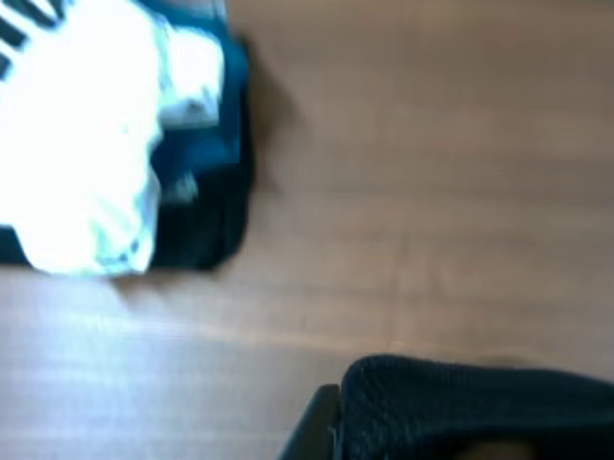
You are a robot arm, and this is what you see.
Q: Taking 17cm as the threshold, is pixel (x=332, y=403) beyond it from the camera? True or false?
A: false
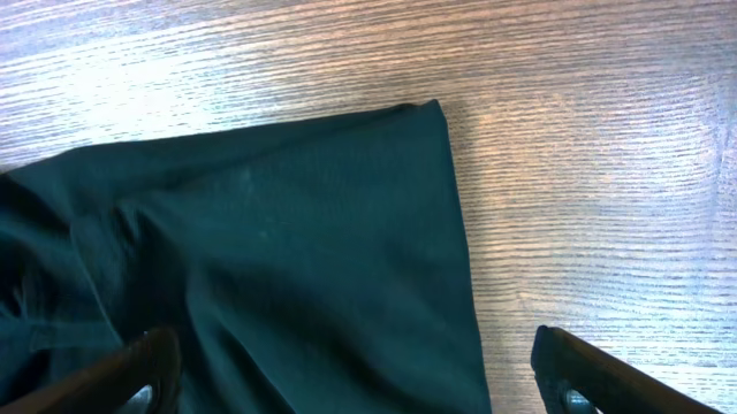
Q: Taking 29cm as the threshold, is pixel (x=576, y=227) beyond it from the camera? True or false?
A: false
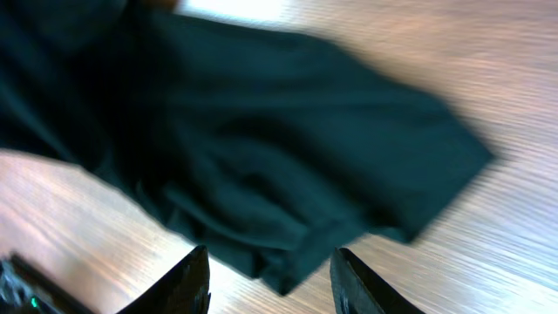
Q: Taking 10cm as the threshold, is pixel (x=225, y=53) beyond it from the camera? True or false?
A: true
